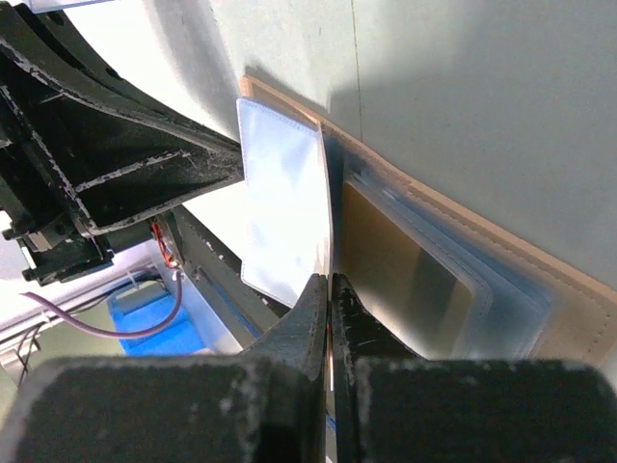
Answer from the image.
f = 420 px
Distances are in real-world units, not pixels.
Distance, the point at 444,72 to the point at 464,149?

18 mm.

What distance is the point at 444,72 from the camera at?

92 mm.

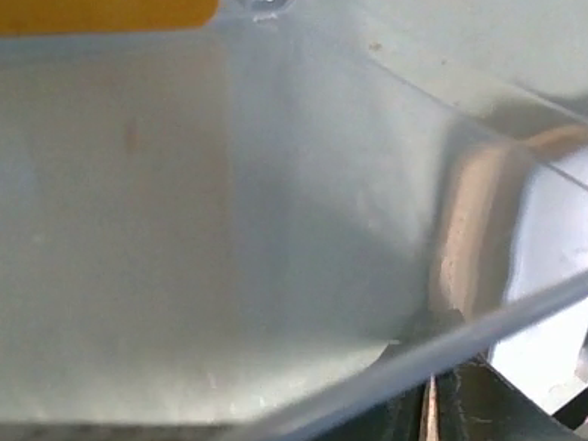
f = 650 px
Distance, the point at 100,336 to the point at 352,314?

50 mm.

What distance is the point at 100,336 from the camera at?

105 mm.

